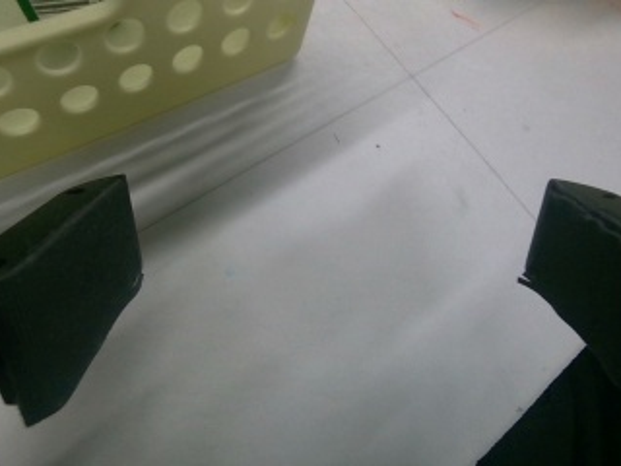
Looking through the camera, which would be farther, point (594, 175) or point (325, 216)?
point (594, 175)

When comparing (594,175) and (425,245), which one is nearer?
(425,245)

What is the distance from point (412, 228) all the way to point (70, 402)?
0.109 m

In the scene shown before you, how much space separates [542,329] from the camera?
0.445 feet

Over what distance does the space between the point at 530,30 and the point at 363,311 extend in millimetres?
146

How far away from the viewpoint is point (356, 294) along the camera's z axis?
12.8 centimetres

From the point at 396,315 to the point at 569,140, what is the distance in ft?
0.338

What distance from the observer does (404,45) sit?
164 mm

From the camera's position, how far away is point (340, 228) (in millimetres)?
134

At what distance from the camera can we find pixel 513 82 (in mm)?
169

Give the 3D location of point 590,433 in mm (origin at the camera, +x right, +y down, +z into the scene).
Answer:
(84, 60, 126)

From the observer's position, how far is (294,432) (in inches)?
4.42

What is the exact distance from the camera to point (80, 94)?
10.7 cm

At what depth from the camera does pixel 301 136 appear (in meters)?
0.142

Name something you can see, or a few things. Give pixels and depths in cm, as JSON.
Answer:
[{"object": "basket wall", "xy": [98, 59], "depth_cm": 10.0}]

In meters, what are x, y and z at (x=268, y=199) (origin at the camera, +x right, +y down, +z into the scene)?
(-0.013, -0.011, 0.133)

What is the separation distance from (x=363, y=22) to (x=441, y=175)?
0.228ft

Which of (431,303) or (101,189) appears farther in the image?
(431,303)
